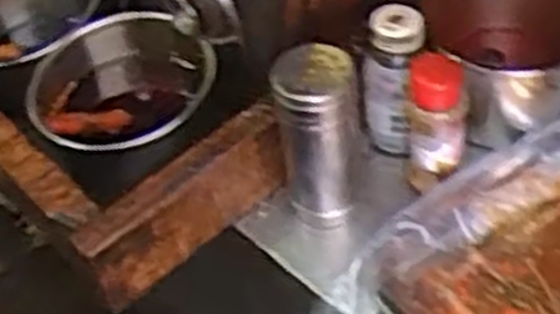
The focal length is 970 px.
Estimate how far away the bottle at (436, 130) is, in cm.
79.5
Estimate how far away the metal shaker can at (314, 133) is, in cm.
78.3
